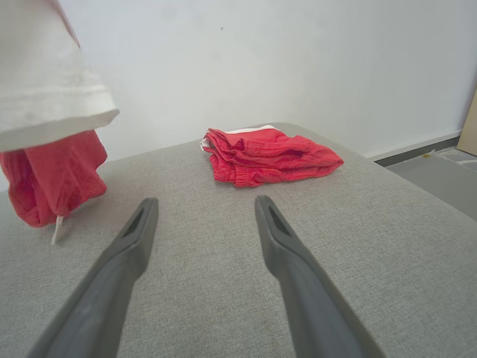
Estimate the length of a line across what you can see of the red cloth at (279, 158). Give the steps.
Real size ≈ 18.3 cm
Edge pixels: (209, 158), (340, 158)
Size in pixels = 340 − 209 = 131 px
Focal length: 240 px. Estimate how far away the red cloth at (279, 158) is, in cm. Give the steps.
Depth = focal length × real size ÷ size in pixels = 240 × 18.3 ÷ 131 = 33.5 cm
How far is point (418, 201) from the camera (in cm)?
27.6
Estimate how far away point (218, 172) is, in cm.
32.2
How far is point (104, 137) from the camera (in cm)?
63.5
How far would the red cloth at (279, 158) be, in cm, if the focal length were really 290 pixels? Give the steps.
Depth = focal length × real size ÷ size in pixels = 290 × 18.3 ÷ 131 = 40.5 cm
